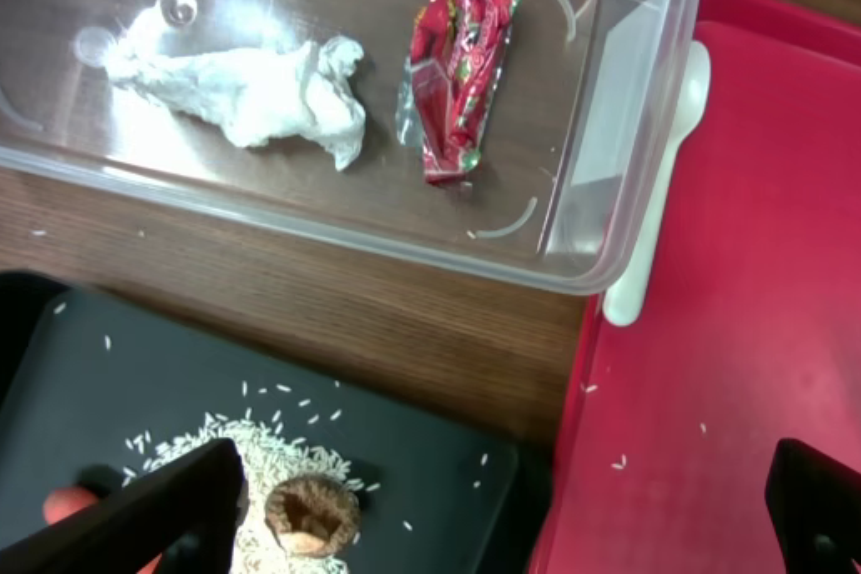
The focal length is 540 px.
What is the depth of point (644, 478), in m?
0.311
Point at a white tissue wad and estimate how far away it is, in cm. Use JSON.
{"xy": [269, 95], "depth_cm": 24.0}
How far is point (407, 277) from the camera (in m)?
0.288
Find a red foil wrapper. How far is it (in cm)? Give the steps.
Pixel: (466, 15)
Opposite edges: (411, 61), (495, 83)
Span in the image = sqrt((495 - 411)**2 + (83 - 61)**2) = 87 px
Physical span ~ 4.5 cm
Depth = focal length * physical span / span in the image = 540 * 4.5 / 87 = 27.9 cm
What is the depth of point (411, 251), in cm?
18.9
